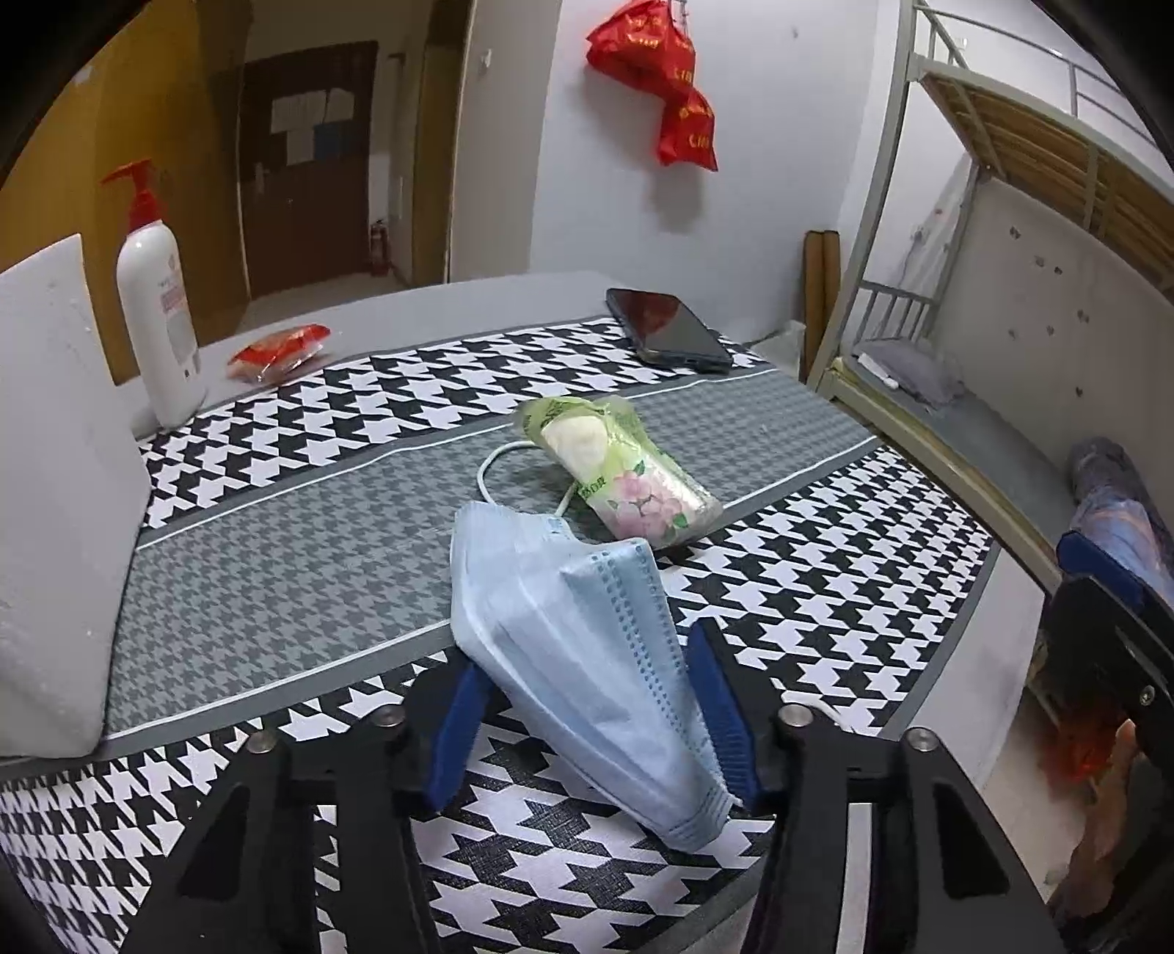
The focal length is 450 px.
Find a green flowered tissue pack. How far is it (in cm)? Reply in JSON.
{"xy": [624, 470], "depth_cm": 18.0}
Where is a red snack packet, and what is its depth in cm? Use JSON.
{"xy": [279, 353], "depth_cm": 24.8}
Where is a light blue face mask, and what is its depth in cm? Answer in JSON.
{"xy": [580, 646], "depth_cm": 9.6}
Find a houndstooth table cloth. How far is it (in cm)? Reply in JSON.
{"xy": [294, 529], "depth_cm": 17.2}
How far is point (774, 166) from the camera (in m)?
1.28
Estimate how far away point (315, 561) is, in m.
0.16
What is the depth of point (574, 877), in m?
0.10
